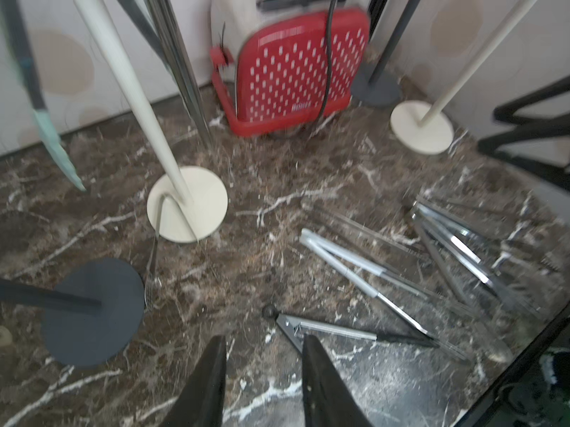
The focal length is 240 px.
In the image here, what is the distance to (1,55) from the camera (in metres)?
0.328

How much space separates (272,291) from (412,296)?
22.9cm

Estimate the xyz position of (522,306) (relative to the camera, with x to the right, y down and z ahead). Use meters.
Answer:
(0.389, 0.145, 0.433)

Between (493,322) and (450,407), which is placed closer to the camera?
(450,407)

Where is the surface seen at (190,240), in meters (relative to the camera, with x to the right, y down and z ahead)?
(-0.159, 0.042, 0.386)

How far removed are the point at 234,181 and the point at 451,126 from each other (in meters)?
0.513

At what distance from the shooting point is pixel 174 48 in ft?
0.605

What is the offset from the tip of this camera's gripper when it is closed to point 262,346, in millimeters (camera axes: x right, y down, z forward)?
(-25, 131, 250)

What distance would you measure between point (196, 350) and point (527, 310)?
0.535 m

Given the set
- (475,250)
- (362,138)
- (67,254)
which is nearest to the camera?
(67,254)

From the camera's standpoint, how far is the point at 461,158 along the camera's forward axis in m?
0.551

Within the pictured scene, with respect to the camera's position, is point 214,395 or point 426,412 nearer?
point 214,395

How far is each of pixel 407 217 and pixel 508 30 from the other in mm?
292

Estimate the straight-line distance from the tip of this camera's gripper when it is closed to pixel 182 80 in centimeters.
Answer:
21.3

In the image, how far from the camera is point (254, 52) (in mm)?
348

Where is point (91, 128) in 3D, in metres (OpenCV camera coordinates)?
(-0.389, -0.159, 0.445)

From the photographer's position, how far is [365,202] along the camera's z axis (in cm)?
46.9

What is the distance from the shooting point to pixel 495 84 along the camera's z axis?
1.875ft

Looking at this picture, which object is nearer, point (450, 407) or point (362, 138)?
point (450, 407)

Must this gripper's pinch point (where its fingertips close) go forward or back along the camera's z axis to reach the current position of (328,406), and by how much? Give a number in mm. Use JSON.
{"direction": "back", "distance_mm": 31}

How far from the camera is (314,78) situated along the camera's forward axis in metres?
0.433

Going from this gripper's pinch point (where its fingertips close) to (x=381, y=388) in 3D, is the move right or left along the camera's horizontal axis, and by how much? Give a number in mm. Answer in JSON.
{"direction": "right", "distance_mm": 142}

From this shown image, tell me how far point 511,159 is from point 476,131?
504mm

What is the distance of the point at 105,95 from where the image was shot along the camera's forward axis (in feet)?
1.497

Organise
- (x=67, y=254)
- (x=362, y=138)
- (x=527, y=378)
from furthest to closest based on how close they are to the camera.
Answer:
(x=362, y=138) → (x=527, y=378) → (x=67, y=254)

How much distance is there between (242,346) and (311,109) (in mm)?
428

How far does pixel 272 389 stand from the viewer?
0.327 metres
